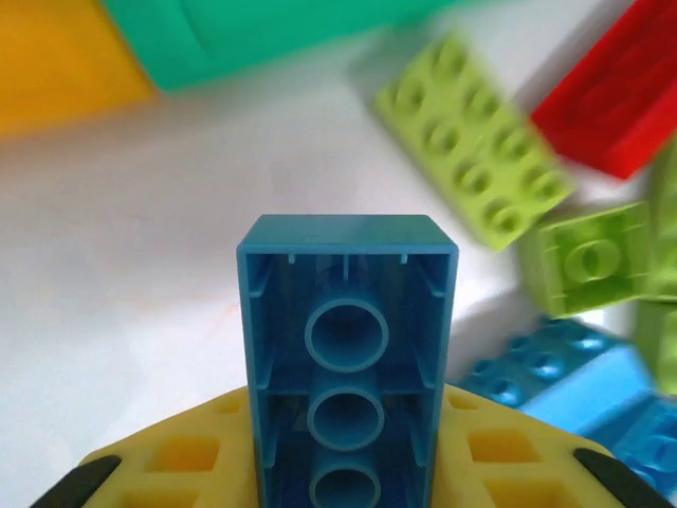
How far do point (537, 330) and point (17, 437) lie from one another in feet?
0.65

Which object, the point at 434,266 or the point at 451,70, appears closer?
the point at 434,266

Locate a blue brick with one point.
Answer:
(347, 349)

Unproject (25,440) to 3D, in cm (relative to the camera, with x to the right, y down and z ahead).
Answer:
(-11.6, 7.0, 15.3)

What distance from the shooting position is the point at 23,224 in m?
0.14

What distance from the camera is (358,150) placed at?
14.3 cm

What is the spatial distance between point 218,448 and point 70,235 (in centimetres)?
10.8

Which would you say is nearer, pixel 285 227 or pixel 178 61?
pixel 285 227

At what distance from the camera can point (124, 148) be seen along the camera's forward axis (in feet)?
0.45

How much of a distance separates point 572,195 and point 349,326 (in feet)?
0.37

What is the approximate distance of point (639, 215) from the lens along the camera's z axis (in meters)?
0.13

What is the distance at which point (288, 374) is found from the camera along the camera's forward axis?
0.261 ft

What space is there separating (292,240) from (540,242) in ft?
0.32

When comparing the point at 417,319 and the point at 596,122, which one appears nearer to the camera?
the point at 417,319

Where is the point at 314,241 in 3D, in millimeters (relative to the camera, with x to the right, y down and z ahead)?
(-4, -2, 65)

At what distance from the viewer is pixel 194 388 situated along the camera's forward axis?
154mm

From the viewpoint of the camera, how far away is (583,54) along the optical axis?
14.2 centimetres

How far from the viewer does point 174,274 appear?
0.480ft
